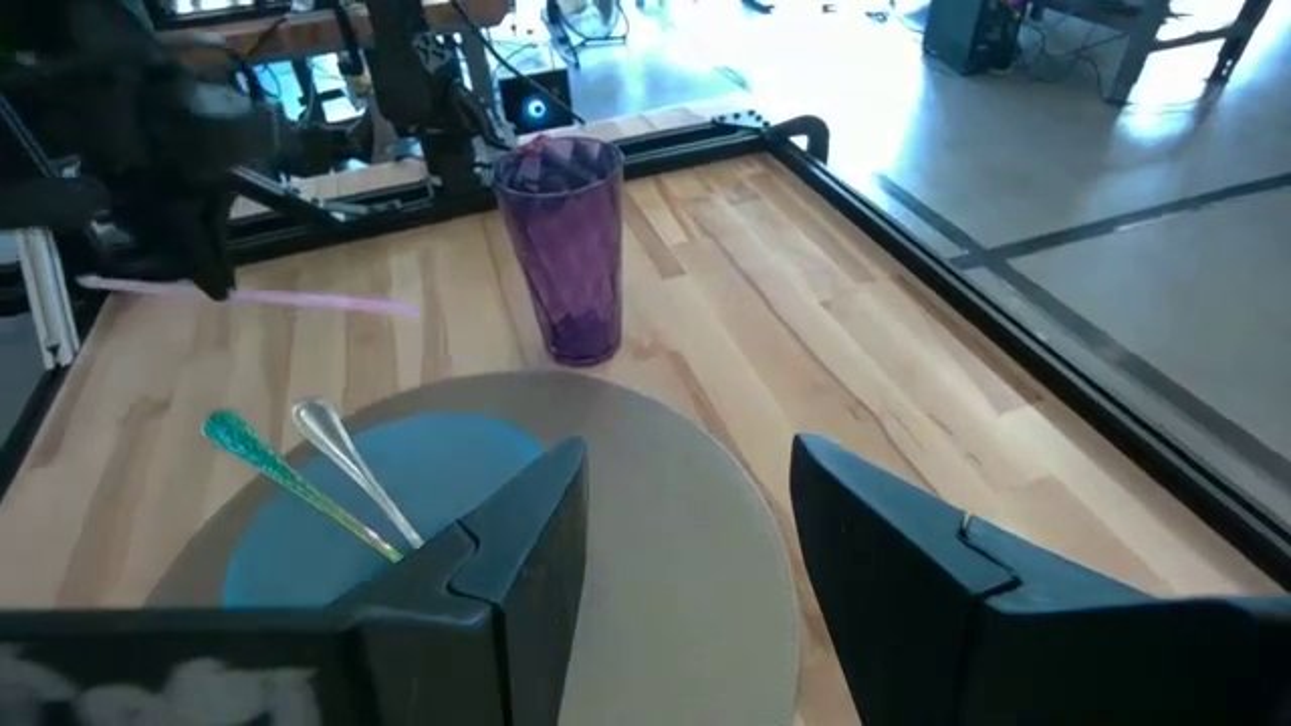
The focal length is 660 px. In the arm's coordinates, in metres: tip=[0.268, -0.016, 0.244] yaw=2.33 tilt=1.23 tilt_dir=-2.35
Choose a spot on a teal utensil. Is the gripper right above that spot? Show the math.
Teal utensil: pixel (297, 485)
Where the gripper would land: below the picture
Gap right in the picture ≈ -0.221 m
Gap up in the picture ≈ 0.158 m
Picture right, in the arm's axes = (cos(yaw), sin(yaw)) = (cos(2.33), sin(2.33)) = (-0.688, 0.725)
Picture up, in the arm's axes = (-sin(yaw), cos(yaw)) = (-0.725, -0.688)
Move = gap right × picture right + gap up × picture up = -0.221 × (-0.688, 0.725) + 0.158 × (-0.725, -0.688) = (0.037, -0.269) m
Target = tip + move = (0.268, -0.016) + (0.037, -0.269) = (0.305, -0.285) m
Length of the move = √(0.037² + (-0.269)²) = 0.272 m
Lined up (within 0.02 m)? 0.272 ≥ 0.02, so no
